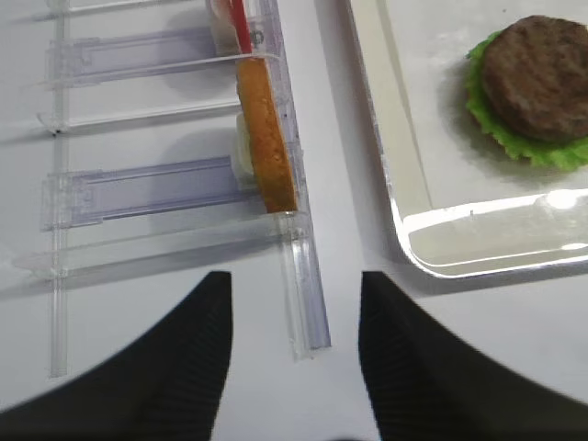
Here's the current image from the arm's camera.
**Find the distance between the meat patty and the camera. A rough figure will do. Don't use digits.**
thirty centimetres

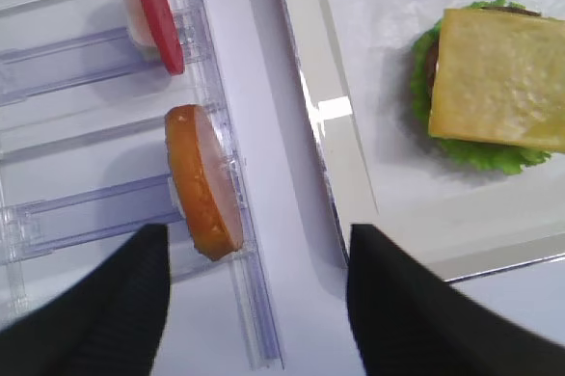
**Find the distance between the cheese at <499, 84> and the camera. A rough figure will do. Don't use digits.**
twenty-nine centimetres

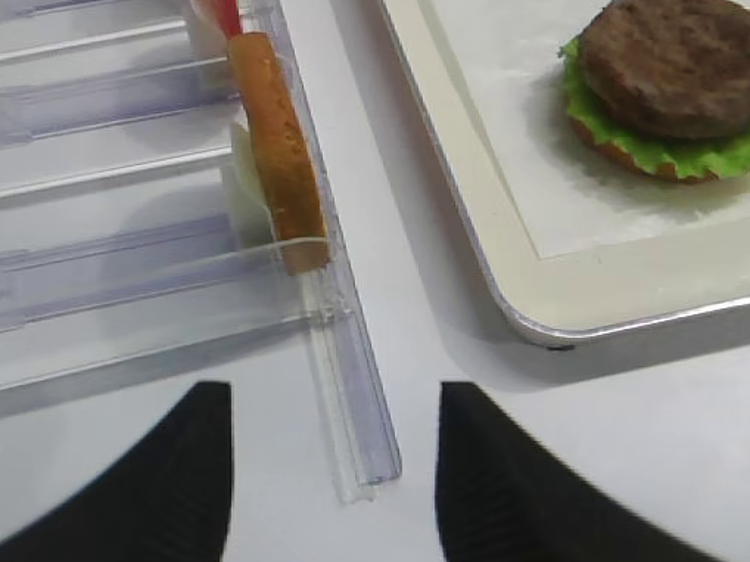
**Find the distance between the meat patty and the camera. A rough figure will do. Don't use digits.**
thirty-three centimetres

